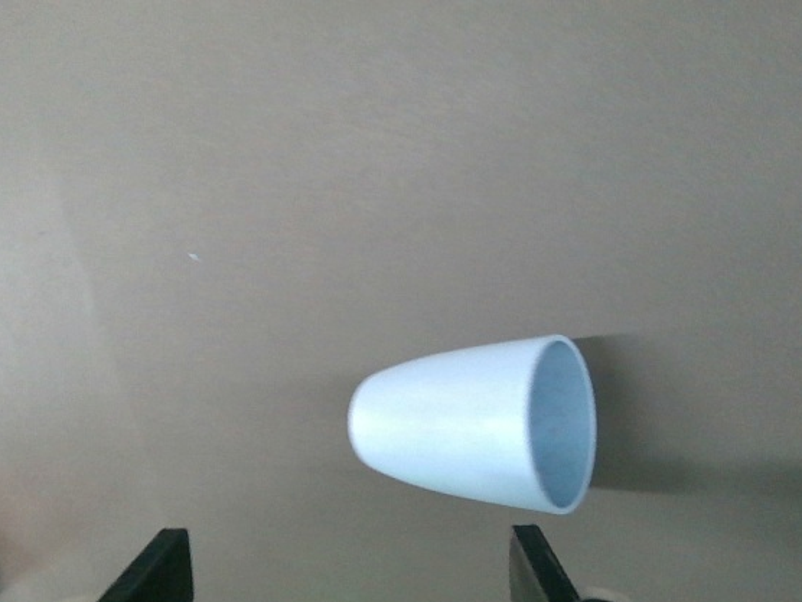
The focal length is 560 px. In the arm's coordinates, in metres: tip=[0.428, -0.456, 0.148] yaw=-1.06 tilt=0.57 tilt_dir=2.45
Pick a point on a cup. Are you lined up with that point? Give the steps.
Cup: at (491, 422)
Where the gripper would land: (466, 451)
Error right in the picture ≈ 0.010 m
Error up in the picture ≈ 0.015 m
Picture right, in the arm's axes = (cos(yaw), sin(yaw)) = (cos(-1.06), sin(-1.06)) = (0.489, -0.872)
Picture up, in the arm's axes = (-sin(yaw), cos(yaw)) = (0.872, 0.489)
Move = error right * picture right + error up * picture up = 0.010 * (0.489, -0.872) + 0.015 * (0.872, 0.489) = (0.018, -0.001) m
Goal = tip + move = (0.428, -0.456) + (0.018, -0.001) = (0.446, -0.457) m
Distance to move = sqrt(0.018^2 + (-0.001)^2) = 0.018 m
Lined up (within 0.02 m)? 0.018 < 0.02, so yes
